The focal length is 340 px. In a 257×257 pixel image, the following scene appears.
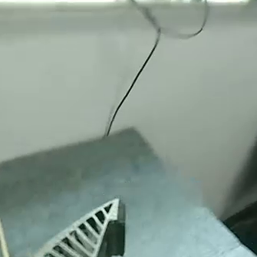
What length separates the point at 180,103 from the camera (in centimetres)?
72.8

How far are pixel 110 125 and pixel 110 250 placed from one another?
0.54 meters

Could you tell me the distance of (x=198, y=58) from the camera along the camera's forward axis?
26.92 inches

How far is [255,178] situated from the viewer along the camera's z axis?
1.18 m

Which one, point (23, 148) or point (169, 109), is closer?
point (23, 148)

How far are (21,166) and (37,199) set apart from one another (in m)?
0.08

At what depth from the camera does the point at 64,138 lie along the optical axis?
600mm

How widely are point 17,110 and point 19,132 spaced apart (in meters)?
0.04

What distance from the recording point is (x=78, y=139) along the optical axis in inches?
24.45

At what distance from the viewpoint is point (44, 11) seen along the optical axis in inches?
18.38

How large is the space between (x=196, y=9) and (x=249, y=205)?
0.91 meters

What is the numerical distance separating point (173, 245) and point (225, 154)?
0.51 metres

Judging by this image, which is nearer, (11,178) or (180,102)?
(11,178)

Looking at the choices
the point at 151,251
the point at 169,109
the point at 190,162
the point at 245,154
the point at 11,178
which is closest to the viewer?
the point at 151,251

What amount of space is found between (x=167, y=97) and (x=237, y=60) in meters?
0.19

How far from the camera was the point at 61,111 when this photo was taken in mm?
567

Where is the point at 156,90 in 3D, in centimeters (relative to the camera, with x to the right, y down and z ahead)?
(5.5, -7.2, 66.8)

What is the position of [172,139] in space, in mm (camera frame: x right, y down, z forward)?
(100, 26, 784)

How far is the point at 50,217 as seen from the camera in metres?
0.53

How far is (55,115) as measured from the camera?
56.3 cm

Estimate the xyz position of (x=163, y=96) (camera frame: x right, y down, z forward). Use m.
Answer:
(0.070, -0.064, 0.686)

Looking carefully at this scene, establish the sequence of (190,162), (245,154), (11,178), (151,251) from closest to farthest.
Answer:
1. (151,251)
2. (11,178)
3. (190,162)
4. (245,154)

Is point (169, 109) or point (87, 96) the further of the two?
point (169, 109)
